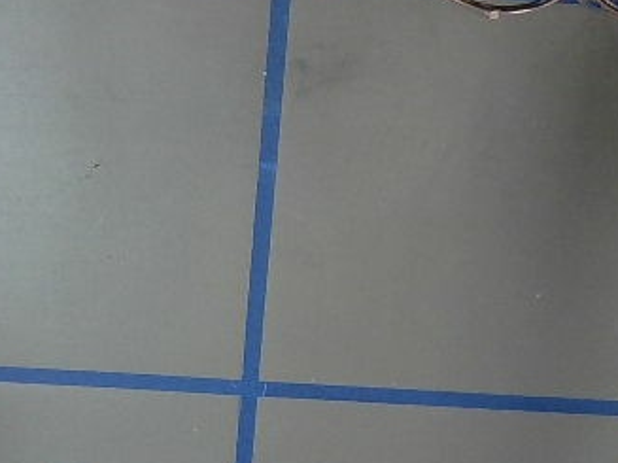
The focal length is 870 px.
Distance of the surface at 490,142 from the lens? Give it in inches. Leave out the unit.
18.7
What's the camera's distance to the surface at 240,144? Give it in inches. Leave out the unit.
18.5
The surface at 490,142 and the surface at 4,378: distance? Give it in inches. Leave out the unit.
12.1
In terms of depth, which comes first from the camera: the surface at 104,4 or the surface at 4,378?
surface at 104,4
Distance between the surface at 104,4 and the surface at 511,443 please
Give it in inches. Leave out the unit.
13.7
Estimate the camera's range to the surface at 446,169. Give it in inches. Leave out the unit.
18.9
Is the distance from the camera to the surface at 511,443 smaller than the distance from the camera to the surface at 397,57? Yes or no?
no
